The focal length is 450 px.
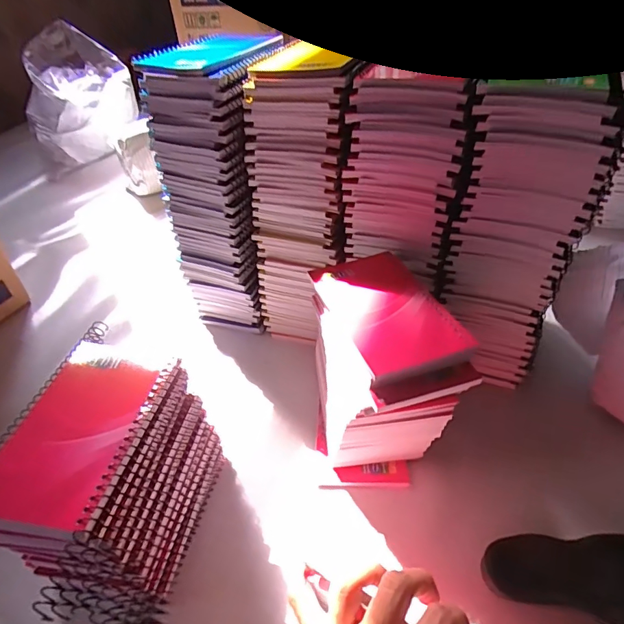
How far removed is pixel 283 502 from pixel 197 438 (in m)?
0.093

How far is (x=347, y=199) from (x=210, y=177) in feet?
0.444

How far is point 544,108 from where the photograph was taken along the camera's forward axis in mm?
300

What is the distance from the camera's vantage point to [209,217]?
46.3 cm

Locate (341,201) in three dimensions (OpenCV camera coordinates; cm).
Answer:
(2.7, -9.8, 40.1)

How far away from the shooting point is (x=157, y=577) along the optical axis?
0.303 m

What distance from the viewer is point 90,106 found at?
86.8 centimetres

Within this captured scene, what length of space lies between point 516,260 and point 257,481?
11.51 inches

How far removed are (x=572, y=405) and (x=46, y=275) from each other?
67.9 cm

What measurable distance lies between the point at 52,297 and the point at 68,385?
1.209ft

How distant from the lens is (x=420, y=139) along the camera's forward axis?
341 mm

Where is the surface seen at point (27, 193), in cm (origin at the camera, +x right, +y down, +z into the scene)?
(-48.8, -20.3, 77.3)

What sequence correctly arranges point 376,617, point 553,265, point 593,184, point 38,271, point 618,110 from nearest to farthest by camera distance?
point 376,617 < point 618,110 < point 593,184 < point 553,265 < point 38,271

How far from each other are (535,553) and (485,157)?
292mm

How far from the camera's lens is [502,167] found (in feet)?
1.078

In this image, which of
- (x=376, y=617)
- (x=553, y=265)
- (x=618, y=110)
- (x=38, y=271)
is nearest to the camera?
(x=376, y=617)

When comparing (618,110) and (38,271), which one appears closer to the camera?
(618,110)

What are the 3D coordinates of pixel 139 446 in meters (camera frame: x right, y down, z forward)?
(-0.108, 0.084, 0.283)

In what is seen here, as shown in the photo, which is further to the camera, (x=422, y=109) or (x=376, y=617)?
(x=422, y=109)

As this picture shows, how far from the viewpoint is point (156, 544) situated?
301 millimetres

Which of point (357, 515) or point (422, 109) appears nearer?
point (422, 109)

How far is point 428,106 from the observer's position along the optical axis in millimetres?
330

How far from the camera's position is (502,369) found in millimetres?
452
